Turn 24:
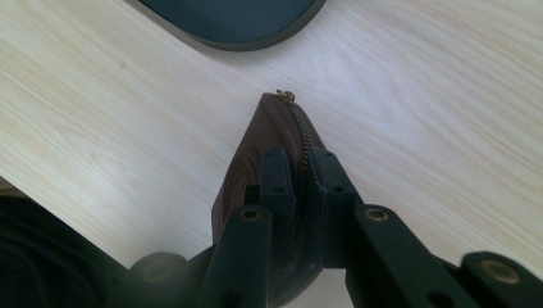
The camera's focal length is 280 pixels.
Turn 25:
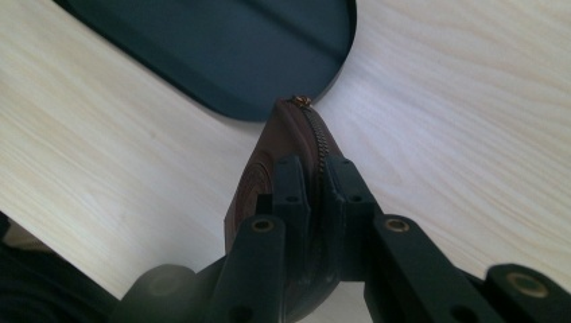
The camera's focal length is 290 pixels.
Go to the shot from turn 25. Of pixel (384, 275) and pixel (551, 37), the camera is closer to pixel (384, 275).
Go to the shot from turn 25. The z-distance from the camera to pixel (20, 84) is 27.4 cm.
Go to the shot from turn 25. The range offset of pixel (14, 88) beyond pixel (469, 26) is 4.2 cm.
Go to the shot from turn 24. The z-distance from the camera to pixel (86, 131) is 24.0 cm.
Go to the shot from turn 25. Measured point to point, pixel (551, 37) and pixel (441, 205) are 15.6 cm apart.
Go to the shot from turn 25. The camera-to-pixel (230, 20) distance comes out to 24.9 cm.
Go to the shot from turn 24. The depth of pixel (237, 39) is 21.7 cm.
